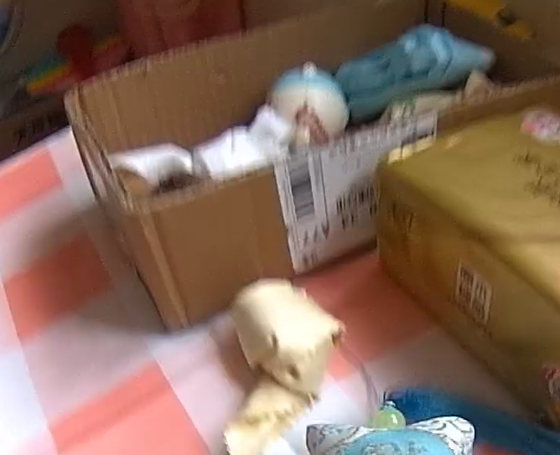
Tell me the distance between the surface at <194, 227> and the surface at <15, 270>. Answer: 6.0 inches
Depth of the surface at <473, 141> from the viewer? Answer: 9.7 inches
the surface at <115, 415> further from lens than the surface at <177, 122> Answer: no
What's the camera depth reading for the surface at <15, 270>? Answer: 13.0 inches
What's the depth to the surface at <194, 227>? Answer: 9.3 inches
